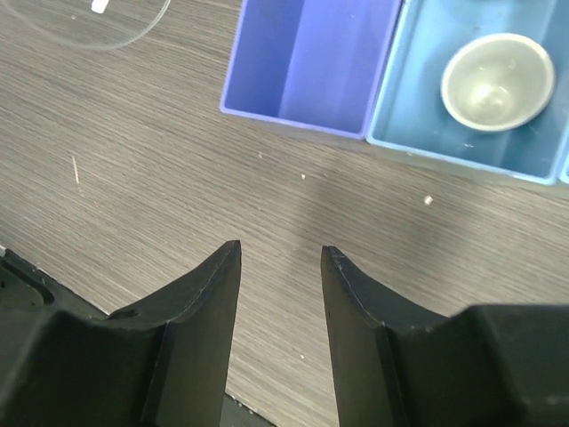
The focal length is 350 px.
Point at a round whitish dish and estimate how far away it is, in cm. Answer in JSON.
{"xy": [499, 80], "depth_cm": 16.5}
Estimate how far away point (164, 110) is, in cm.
26.5
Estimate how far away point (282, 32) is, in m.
0.21
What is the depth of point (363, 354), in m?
0.07
